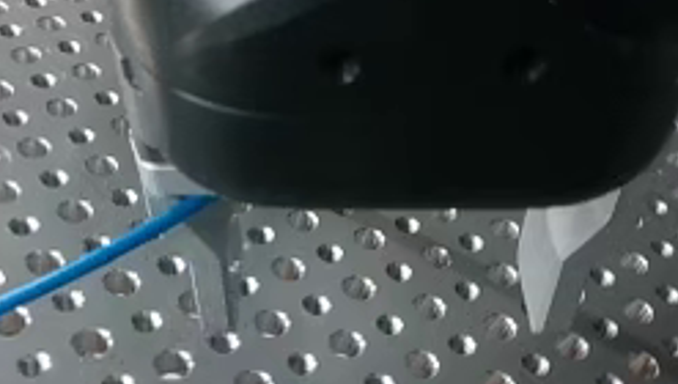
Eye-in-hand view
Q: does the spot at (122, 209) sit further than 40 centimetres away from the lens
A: no
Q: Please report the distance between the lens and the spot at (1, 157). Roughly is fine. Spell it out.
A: twenty-three centimetres
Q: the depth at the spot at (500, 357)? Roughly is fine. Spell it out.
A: twenty-two centimetres
